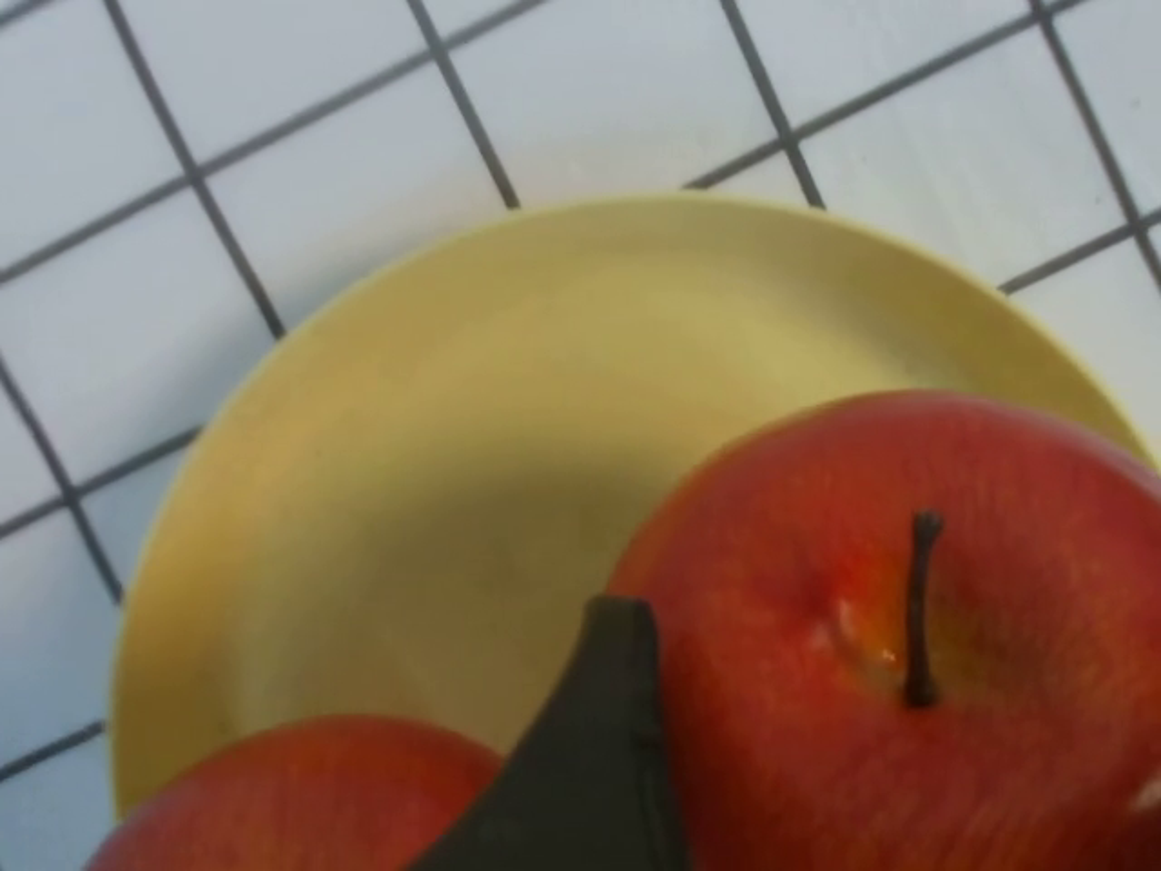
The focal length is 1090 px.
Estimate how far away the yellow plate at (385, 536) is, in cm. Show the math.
True size ≈ 15.7 cm
Edge pixels: (121, 657), (960, 273)
Size in pixels = √((960 − 121)² + (657 − 273)²) = 923 px
Depth = focal length × true size / size in pixels = 1090 × 15.7 / 923 = 18.5 cm
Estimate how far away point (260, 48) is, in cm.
20.3
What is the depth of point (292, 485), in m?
0.201
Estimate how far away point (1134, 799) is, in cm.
8.6
